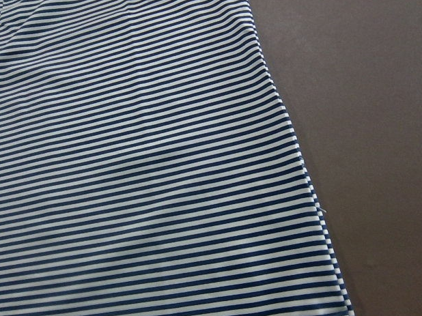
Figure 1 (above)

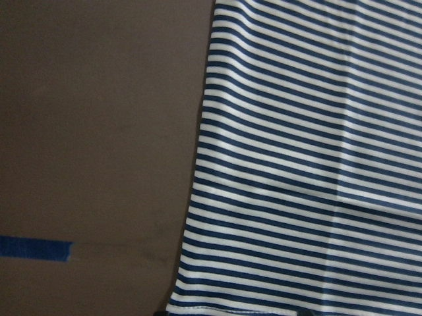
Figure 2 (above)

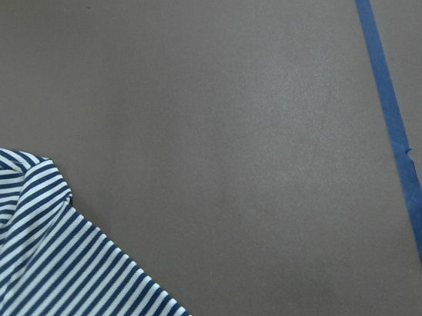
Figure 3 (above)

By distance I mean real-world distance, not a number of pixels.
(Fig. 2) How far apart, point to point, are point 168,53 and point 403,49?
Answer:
Approximately 0.151 m.
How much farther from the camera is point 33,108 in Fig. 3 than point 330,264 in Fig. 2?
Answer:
0.076 m.
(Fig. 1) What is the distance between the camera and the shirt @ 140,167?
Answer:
Approximately 0.254 m.
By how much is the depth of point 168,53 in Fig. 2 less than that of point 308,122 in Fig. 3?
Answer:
0.063 m.
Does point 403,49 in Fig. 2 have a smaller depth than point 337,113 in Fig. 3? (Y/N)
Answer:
Y.
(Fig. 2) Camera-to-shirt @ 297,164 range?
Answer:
Approximately 0.179 m.
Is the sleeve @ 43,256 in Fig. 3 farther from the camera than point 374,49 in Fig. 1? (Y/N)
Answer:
N.
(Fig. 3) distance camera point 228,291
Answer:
Approximately 0.195 m.
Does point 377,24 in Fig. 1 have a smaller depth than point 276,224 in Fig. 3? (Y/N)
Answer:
N.
